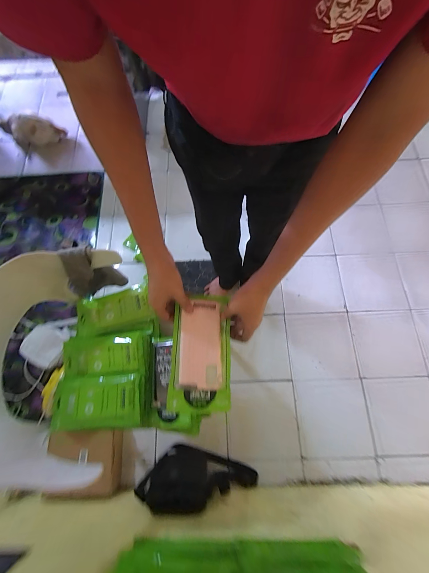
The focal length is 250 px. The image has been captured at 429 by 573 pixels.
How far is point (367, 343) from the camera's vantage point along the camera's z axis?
3.790ft

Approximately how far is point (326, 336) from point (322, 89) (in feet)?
3.651

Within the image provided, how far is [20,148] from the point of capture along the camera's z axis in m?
1.601

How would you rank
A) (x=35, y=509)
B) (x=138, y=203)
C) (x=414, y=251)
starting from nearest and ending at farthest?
(x=138, y=203), (x=35, y=509), (x=414, y=251)

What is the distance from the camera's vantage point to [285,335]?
119.5 cm

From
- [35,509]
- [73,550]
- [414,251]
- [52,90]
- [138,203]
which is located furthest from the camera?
[52,90]

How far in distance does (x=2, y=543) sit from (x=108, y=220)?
1.295 m

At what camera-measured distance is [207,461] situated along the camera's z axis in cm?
99.7

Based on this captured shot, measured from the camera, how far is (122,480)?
40.02 inches

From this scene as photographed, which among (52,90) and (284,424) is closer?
(284,424)

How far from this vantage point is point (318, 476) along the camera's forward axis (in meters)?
1.003

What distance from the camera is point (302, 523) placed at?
0.770 m

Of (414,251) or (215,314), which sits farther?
(414,251)

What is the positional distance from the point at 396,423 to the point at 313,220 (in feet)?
3.765

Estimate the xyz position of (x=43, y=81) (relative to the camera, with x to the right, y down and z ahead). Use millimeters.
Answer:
(-1233, -1482, 1811)

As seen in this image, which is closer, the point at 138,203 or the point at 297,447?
the point at 138,203

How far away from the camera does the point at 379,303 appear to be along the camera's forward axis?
3.975 ft

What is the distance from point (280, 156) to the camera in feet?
1.549

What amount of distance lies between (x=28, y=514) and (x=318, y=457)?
105.8 cm

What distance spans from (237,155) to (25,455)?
73.2cm

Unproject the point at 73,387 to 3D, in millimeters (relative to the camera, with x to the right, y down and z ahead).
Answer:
(-348, 248, 617)

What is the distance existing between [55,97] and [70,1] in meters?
2.196

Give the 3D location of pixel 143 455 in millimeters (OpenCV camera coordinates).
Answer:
(-285, 678, 1005)
